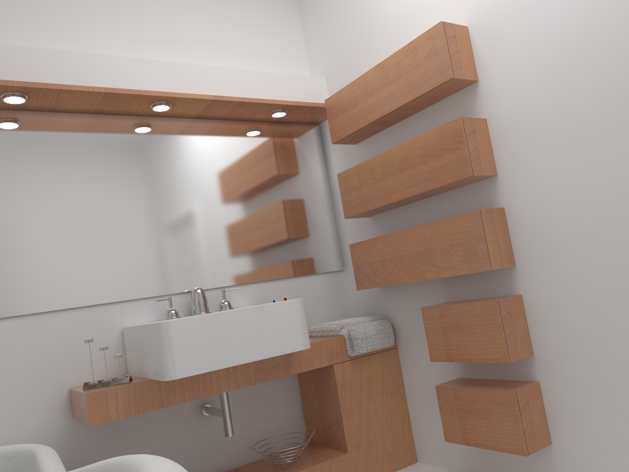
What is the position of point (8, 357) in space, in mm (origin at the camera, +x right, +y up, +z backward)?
(-1238, -493, -2202)

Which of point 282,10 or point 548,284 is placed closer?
point 548,284

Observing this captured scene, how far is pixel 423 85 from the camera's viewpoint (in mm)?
2343

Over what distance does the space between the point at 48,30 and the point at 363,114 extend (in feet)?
5.00

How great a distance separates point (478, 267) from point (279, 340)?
86 centimetres

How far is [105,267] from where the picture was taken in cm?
246

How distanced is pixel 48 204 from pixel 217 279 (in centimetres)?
84

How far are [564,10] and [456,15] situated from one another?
0.52m

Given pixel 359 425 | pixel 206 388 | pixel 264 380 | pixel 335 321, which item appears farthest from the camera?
pixel 335 321

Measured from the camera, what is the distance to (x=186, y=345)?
6.73ft

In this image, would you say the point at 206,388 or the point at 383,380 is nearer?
the point at 206,388

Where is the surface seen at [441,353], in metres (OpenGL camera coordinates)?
(0.55, -0.51, -2.38)

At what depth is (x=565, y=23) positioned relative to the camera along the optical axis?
197 cm

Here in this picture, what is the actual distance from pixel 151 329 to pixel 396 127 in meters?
1.52

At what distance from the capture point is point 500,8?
2.19 m

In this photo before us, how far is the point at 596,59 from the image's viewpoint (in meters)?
1.89

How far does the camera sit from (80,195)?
2459 millimetres

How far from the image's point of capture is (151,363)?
2.13 meters

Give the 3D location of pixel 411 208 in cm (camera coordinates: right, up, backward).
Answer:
(48, 14, -269)

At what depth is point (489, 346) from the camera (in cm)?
216

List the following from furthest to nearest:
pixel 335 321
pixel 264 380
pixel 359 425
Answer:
pixel 335 321, pixel 359 425, pixel 264 380

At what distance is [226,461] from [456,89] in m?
2.02

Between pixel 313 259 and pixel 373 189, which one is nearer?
pixel 373 189
